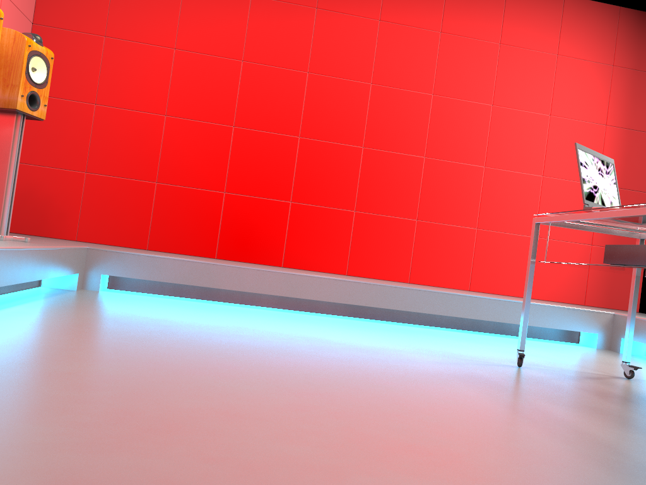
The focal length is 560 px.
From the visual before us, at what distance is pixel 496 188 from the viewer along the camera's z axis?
14.7 feet

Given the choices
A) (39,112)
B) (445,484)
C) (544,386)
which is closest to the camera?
(445,484)

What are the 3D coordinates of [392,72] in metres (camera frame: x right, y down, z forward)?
(0.54, -1.33, 4.37)

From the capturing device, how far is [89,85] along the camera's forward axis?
4049mm

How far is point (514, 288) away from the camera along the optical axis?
4.50 metres

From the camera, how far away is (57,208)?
4.01 m

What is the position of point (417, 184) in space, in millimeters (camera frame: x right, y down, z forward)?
(746, -453, 4394)

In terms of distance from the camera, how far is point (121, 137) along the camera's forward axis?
4.08 metres

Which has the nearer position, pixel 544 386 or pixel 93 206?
pixel 544 386

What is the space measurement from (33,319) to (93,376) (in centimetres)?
85

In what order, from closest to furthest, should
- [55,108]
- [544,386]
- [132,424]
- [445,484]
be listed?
[445,484]
[132,424]
[544,386]
[55,108]

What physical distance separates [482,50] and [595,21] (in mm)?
1028

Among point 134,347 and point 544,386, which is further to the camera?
point 544,386

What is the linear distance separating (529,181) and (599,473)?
12.0 ft

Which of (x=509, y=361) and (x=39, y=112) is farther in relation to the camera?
(x=39, y=112)

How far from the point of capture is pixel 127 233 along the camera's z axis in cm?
408

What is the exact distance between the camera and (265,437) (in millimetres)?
1138

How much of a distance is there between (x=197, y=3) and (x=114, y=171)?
1.39 metres

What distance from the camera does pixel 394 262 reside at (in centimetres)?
436

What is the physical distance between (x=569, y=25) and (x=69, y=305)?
4.30m

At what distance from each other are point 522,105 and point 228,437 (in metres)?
4.14

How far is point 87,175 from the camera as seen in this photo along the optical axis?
404cm

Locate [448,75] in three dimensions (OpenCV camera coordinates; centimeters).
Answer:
(100, -132, 443)
